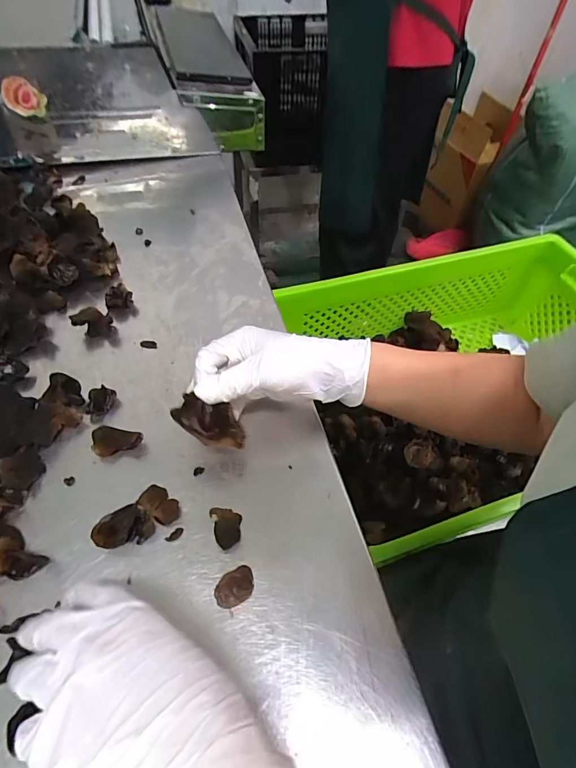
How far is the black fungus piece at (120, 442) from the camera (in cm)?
38.4
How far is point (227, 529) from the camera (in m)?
0.335
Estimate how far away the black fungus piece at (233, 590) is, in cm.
31.6
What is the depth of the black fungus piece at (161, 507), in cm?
35.2
